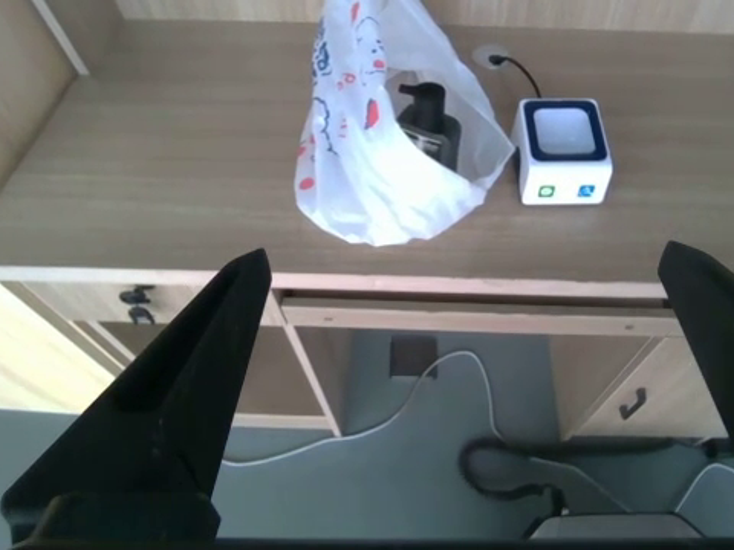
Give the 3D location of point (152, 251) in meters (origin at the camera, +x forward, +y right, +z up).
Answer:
(0.553, -0.223, 0.024)

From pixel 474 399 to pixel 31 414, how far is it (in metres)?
1.03

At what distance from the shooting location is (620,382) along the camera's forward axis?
0.77 meters

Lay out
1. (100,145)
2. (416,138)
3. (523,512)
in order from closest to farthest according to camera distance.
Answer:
(416,138)
(100,145)
(523,512)

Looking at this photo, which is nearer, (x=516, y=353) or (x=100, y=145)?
(x=100, y=145)

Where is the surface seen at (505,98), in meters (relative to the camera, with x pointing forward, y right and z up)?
(0.667, 0.186, 0.236)

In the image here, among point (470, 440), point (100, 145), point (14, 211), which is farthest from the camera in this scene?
point (470, 440)

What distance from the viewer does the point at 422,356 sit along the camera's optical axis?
1206 millimetres

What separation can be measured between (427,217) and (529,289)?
13.1 cm

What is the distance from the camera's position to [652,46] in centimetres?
71.9

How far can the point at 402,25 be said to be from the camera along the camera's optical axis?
606 mm

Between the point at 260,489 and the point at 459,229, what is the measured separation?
31.24 inches

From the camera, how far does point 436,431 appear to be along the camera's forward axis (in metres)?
1.11

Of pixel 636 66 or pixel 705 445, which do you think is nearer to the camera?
pixel 636 66

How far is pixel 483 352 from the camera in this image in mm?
1209

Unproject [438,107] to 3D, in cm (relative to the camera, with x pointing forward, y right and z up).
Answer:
(47.8, 6.8, 15.8)

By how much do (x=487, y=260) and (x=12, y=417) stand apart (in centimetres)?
123.8

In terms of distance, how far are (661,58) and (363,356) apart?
33.63 inches

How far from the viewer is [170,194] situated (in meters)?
0.60

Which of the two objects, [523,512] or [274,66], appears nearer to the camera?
[274,66]

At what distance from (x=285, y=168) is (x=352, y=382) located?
0.69 m

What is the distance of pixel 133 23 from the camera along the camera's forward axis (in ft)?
2.64

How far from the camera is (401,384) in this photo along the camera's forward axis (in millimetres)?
1180
